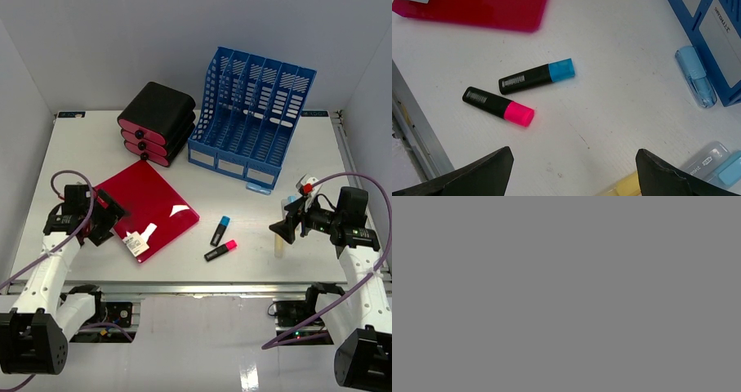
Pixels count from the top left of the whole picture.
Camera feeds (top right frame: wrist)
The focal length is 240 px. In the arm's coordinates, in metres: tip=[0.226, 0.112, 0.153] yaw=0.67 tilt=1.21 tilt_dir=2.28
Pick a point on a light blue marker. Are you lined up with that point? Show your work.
Light blue marker: pixel (736, 169)
Spot straight below the gripper: (589, 179)
Gap right in the image ≈ 0.161 m
Gap up in the image ≈ 0.008 m
Image right, in the arm's axes = (cos(yaw), sin(yaw)) = (cos(0.67), sin(0.67)) = (0.784, 0.621)
Image up, in the arm's axes = (-sin(yaw), cos(yaw)) = (-0.621, 0.784)
Move = gap right × image right + gap up × image up = 0.161 × (0.784, 0.621) + 0.008 × (-0.621, 0.784) = (0.121, 0.106) m
Target = tip + move = (0.226, 0.112) + (0.121, 0.106) = (0.347, 0.218) m
Length of the move = √(0.121² + 0.106²) = 0.161 m
Lined up (within 0.02 m)? 0.161 ≥ 0.02, so no
